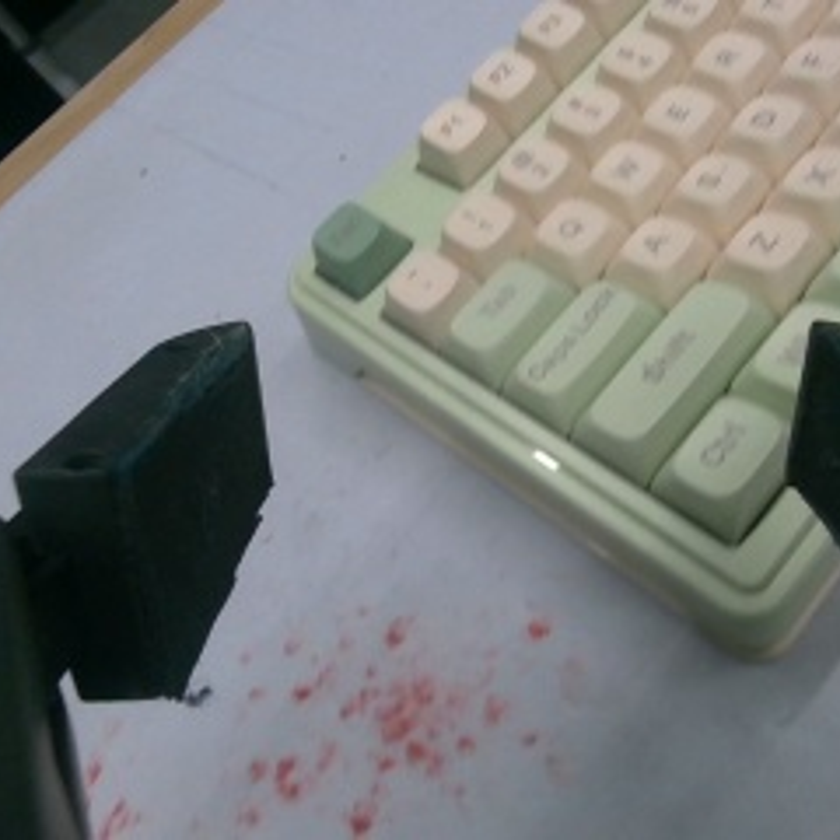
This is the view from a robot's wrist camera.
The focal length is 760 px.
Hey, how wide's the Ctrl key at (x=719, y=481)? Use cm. 1.7
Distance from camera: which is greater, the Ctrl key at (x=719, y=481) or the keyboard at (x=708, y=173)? keyboard
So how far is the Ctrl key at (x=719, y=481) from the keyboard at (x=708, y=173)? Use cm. 7.0
